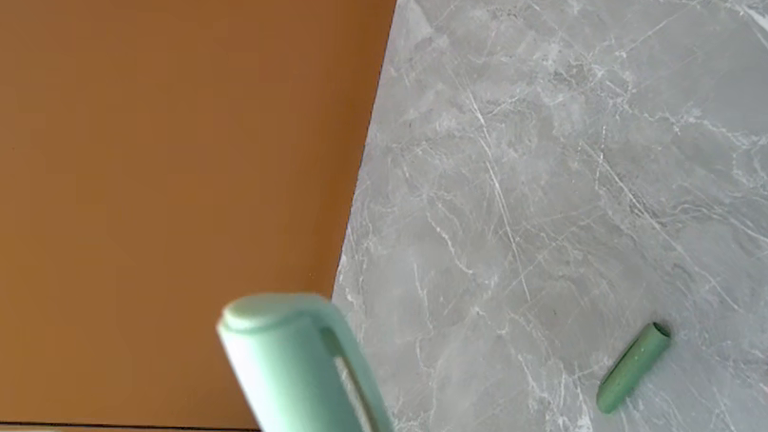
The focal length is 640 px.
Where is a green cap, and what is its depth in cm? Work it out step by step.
Location: (634, 367)
Edge pixels: (599, 408), (664, 326)
Size in pixels = √((664 - 599)² + (408 - 326)²) = 105 px
True size ≈ 5.9 cm
Depth = focal length × true size / size in pixels = 640 × 5.9 / 105 = 36.0 cm
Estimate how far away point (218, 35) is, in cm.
64.1
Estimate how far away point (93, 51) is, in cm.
57.5
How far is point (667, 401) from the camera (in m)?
0.350
